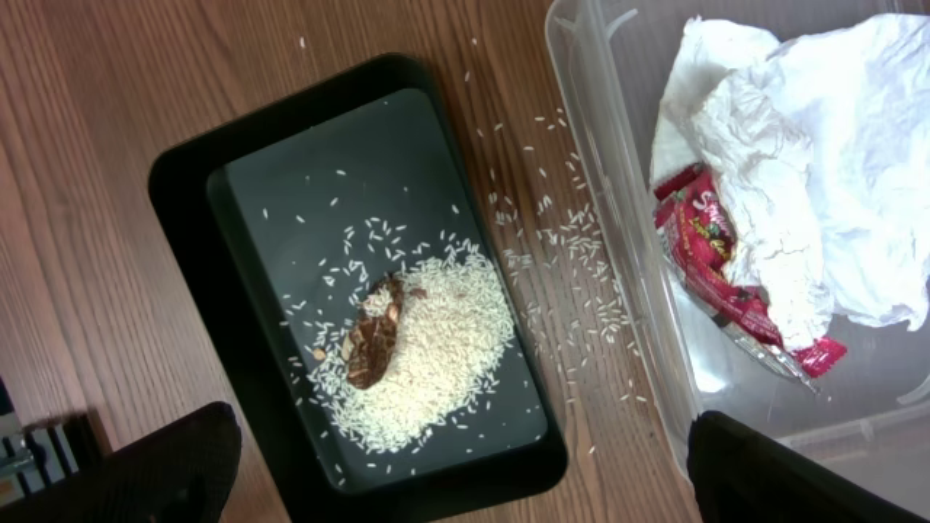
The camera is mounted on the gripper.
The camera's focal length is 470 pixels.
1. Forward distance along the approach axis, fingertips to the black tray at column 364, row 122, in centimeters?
Roughly 23.7 cm.
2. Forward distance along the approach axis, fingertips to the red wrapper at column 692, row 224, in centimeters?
Roughly 18.0 cm.
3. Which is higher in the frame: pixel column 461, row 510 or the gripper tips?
In the frame, the gripper tips appear higher than pixel column 461, row 510.
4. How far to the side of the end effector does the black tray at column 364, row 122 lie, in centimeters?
That's 6.6 cm to the left.
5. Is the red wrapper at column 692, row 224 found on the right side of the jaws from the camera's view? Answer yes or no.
Yes.
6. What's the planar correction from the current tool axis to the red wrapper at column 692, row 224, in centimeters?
Move the gripper 12.8 cm to the right and 2.6 cm down.
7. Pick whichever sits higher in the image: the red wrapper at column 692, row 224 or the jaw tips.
The red wrapper at column 692, row 224 is higher in the image.
